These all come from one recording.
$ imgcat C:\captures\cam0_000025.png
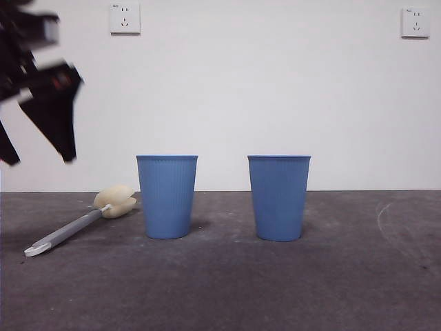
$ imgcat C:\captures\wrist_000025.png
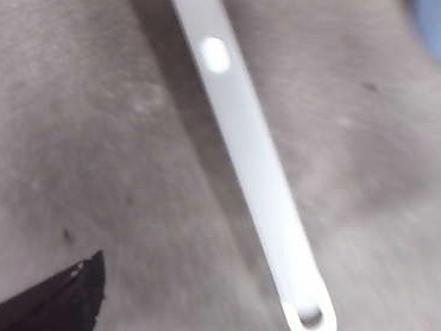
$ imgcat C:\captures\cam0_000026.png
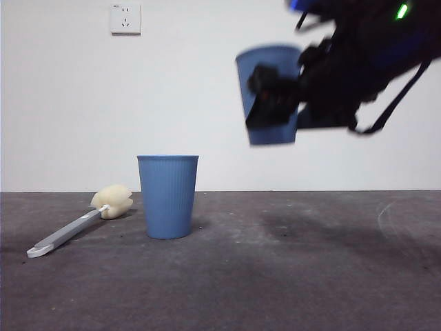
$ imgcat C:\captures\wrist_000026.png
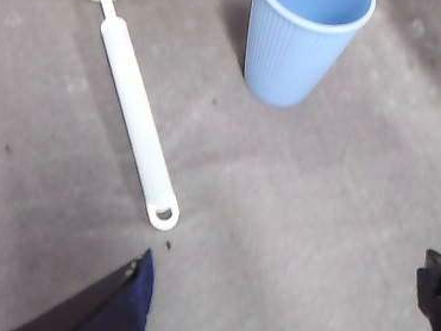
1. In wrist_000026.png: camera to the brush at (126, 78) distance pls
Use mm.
395 mm.
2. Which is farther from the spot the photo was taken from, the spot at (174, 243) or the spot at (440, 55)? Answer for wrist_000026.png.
The spot at (440, 55).
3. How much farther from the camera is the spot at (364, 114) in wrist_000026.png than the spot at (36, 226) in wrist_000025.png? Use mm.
204 mm.
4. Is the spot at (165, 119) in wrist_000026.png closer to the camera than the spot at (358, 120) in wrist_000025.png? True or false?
False.
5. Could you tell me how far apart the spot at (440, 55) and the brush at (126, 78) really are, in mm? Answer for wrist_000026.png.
292 mm.
